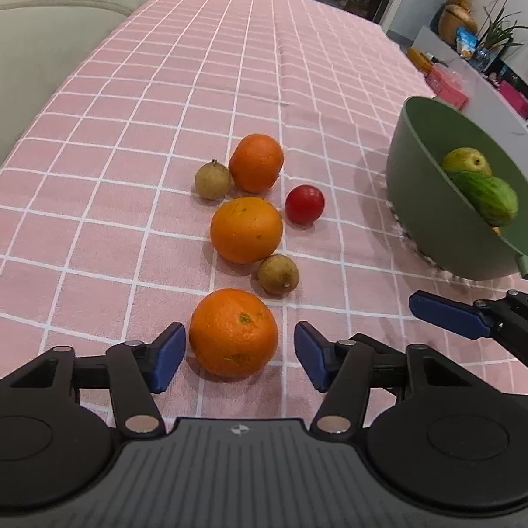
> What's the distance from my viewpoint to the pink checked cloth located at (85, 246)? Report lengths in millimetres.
Roughly 194 mm from the viewpoint.
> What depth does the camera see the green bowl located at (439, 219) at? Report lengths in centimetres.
I'd estimate 20.7 cm.
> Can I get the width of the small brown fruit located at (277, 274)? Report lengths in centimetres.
2.4 cm or so.
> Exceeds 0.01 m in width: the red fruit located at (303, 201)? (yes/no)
Yes
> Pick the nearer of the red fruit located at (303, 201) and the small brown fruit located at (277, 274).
Pretty sure it's the small brown fruit.
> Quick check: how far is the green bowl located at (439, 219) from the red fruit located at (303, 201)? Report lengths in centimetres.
My estimate is 10.5 cm.
